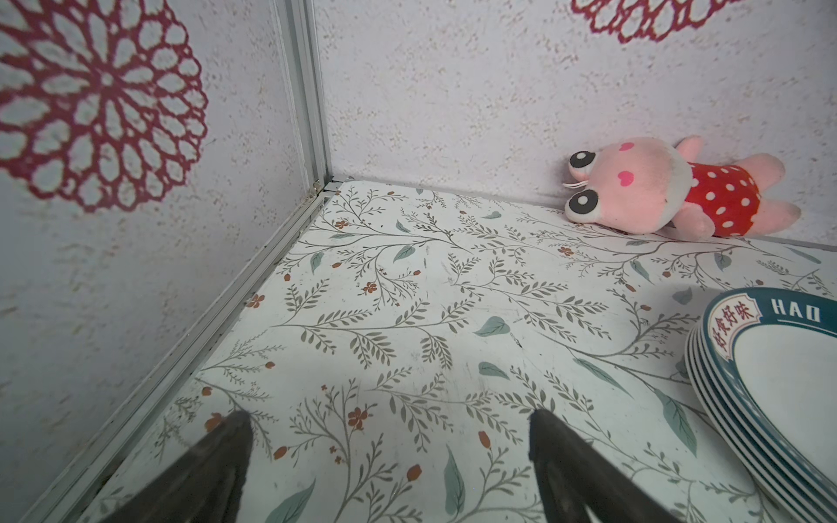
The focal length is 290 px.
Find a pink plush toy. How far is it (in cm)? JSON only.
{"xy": [646, 186], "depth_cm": 30.7}
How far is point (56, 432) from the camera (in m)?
0.209
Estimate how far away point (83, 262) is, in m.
0.210
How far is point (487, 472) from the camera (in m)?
0.179
